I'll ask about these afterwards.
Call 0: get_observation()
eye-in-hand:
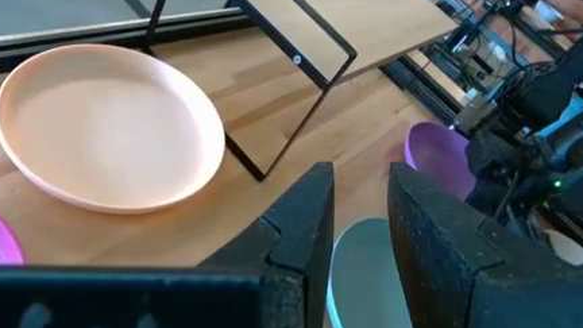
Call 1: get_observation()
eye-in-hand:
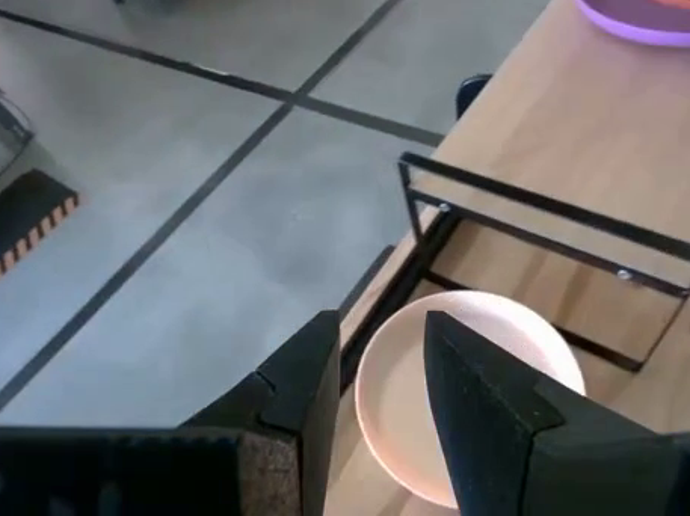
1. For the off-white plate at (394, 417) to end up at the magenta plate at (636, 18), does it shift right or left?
Right.
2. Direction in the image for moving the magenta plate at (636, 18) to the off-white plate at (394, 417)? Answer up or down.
Down.
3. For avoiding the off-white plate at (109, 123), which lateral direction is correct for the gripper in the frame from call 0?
Right.
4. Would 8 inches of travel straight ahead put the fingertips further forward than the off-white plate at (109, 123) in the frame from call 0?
No.
